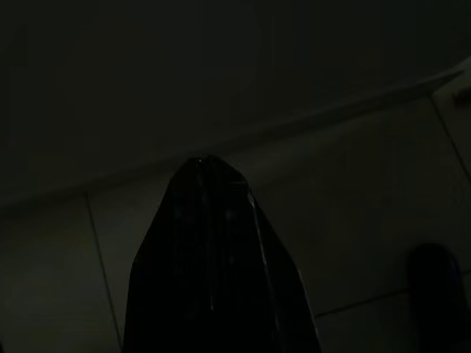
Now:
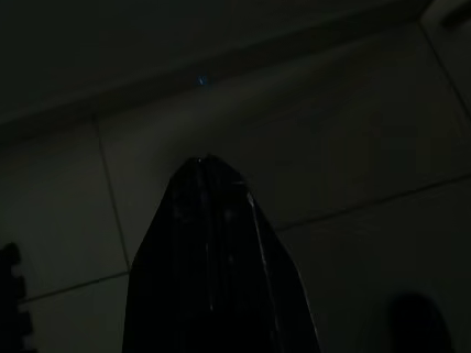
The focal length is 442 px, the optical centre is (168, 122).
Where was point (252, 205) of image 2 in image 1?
on the gripper
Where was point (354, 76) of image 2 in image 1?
[364, 151]
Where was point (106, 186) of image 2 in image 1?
[100, 269]
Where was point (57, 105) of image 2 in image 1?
[48, 184]
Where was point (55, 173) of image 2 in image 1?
[43, 252]
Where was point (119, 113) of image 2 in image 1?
[114, 186]
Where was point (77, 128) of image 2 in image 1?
[67, 201]
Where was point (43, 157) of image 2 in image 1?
[29, 234]
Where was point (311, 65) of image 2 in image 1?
[320, 137]
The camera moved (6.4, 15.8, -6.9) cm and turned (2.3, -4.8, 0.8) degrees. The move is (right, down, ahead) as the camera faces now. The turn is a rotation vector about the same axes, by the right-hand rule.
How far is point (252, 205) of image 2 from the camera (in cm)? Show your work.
In image 1: it moves with the camera, so can't triangulate
Depth by eye: about 8.4 cm
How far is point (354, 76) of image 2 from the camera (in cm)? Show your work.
In image 1: (364, 151)
Lens distortion: small
With the camera's turn undone = (364, 151) rotated by (-2.3, 4.8, -0.8) degrees = (411, 167)
Parallax in y = 167 - 76 = 91 px
Pixels from centre = 167 - 122 = 45 px
Depth = (focal length * move down - pixels from centre * move ahead) / parallax = (442 * 15.8 - 45 * (-6.9)) / 91 = (6983.6 - (-310.5)) / 91 = 7294.1 / 91 = 80.2 cm
